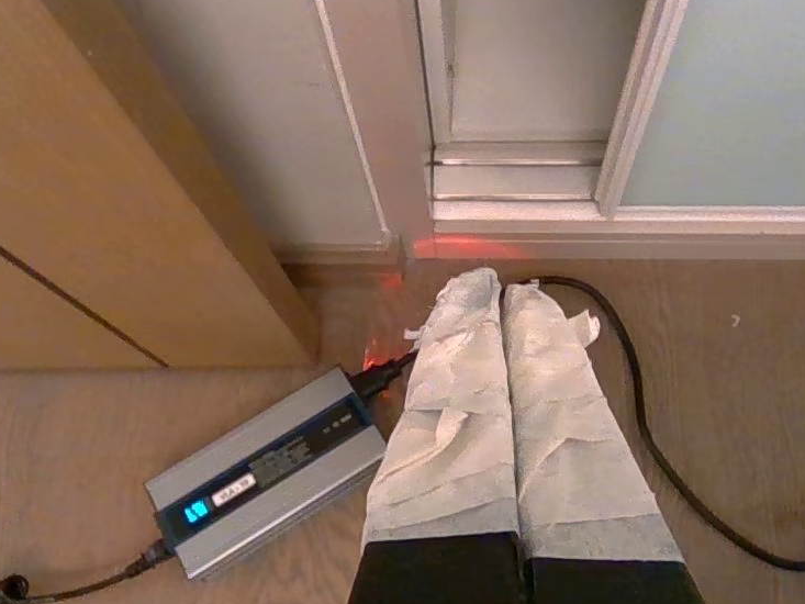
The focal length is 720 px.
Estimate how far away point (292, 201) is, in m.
0.659
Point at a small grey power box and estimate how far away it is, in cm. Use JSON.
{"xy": [304, 451], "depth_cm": 67.7}
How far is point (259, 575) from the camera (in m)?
0.692
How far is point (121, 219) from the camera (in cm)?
45.3
